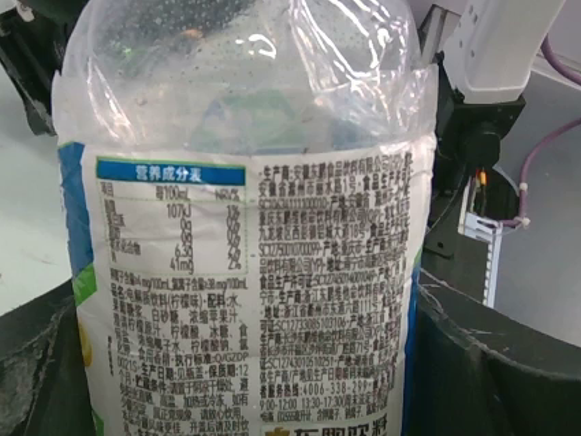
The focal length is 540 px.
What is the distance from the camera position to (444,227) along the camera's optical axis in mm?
548

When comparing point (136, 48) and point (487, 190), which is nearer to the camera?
point (136, 48)

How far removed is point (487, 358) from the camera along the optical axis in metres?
0.073

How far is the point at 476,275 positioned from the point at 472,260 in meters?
0.016

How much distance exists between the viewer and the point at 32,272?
43.4cm

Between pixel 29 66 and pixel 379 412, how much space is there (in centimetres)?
41.1

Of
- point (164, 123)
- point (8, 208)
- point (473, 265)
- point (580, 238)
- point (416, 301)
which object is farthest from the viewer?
point (580, 238)

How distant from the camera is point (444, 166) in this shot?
52.6 centimetres

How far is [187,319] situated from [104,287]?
0.014 meters

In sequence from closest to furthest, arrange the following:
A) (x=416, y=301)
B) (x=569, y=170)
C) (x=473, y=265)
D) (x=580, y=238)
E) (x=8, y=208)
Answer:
1. (x=416, y=301)
2. (x=8, y=208)
3. (x=473, y=265)
4. (x=580, y=238)
5. (x=569, y=170)

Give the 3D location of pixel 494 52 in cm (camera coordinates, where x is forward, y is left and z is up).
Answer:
(40.6, -15.4, 12.6)

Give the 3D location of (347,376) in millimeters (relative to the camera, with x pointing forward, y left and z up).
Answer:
(89, -9, -26)

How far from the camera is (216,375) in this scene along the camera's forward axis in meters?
0.086

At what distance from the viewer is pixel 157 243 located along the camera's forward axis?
79 millimetres

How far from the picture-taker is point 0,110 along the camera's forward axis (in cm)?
50.7

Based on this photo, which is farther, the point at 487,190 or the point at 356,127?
the point at 487,190

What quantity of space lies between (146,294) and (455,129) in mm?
433

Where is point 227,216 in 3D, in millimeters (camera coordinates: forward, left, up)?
(79, 9, 0)

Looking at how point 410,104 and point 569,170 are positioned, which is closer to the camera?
point 410,104

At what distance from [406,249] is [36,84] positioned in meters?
0.413

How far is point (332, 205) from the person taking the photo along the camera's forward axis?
0.080 metres

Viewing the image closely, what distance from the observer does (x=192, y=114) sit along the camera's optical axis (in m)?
0.076

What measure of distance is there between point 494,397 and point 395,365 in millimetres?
25
